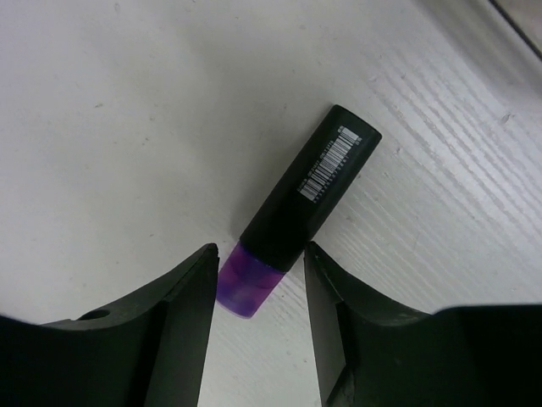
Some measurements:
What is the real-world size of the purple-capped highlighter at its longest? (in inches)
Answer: 4.0 inches
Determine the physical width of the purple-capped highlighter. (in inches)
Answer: 1.0 inches
